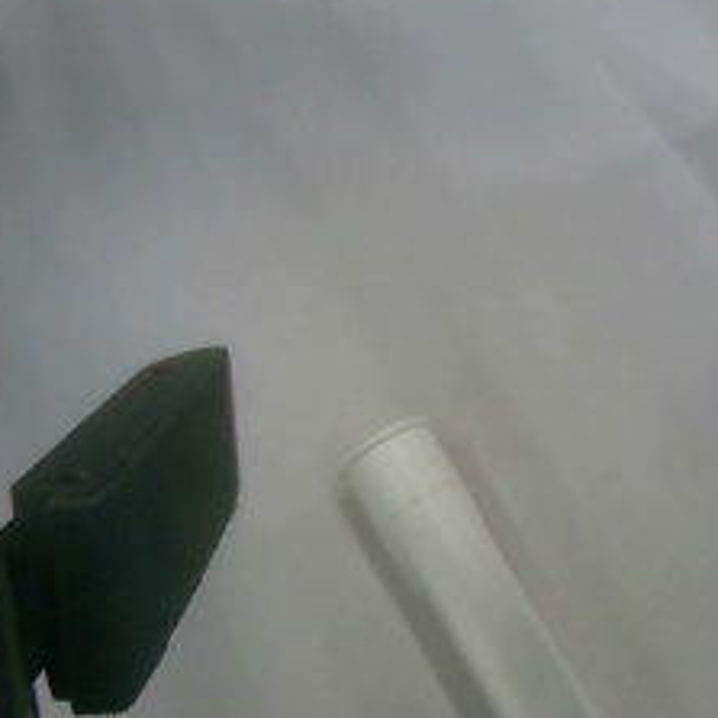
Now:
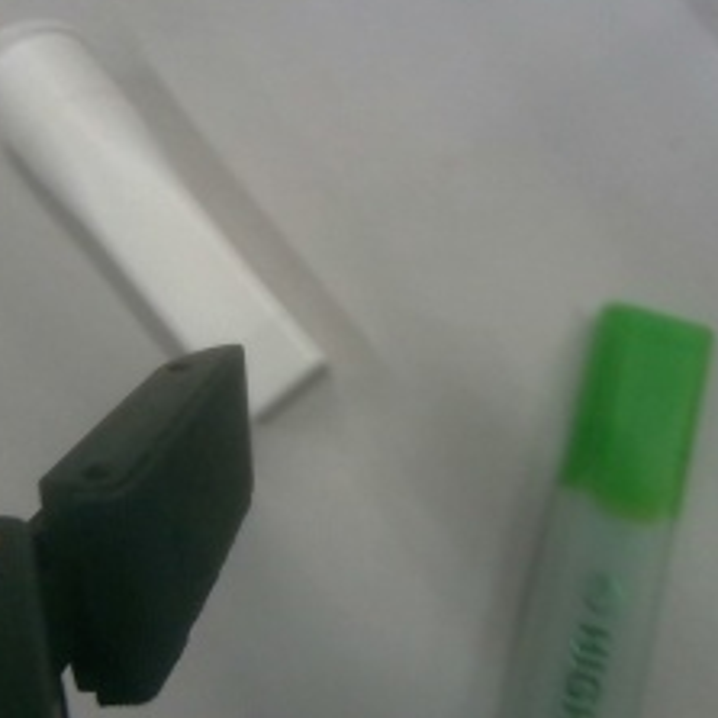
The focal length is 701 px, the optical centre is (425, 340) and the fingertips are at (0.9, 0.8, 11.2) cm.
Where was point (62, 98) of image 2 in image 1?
[423, 490]
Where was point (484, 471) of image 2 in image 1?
out of view
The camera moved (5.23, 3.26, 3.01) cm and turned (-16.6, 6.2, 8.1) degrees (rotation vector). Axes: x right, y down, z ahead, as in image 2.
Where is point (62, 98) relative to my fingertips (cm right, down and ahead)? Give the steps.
In image 1: (423, 490)
Lens distortion: small
With the camera's turn undone = (423, 490) rotated by (16.6, -6.2, -8.1) degrees = (354, 289)
Parallax in x = 354 - 62 = 292 px
Pixels from centre = 354 - 425 = -71 px
Depth = (focal length × move right - pixels from centre × move ahead) / parallax = (701 × 5.23 - (-71) × 3.01) / 292 = (3666.23 - (-213.71)) / 292 = 3879.94 / 292 = 13.3 cm
Right of the camera = (x - centre x) × depth / focal length = (62 - 425) × 13.3 / 701 = -6.9 cm
Down from the camera = (y - centre y) × depth / focal length = (98 - 340) × 13.3 / 701 = -4.6 cm
From the fingertips = (right, down, depth) - fingertips = (-6.9, -4.6, 13.3) - (0.9, 0.8, 11.2) = (-7.8, -5.4, 2.1) cm
Is that point where the fingertips would close? no
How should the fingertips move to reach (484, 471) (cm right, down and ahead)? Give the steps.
In image 1: out of view, so can't triangulate
Depth by eye ≈ 14.7 cm
Right of the camera = (x - centre x) × depth / focal length = (484 - 425) × 14.7 / 701 = 1.2 cm
Down from the camera = (y - centre y) × depth / focal length = (471 - 340) × 14.7 / 701 = 2.7 cm
From the fingertips = (right, down, depth) - fingertips = (1.2, 2.7, 14.7) - (0.9, 0.8, 11.2) = (0.3, 1.9, 3.5) cm
Is that point where the fingertips would close? no
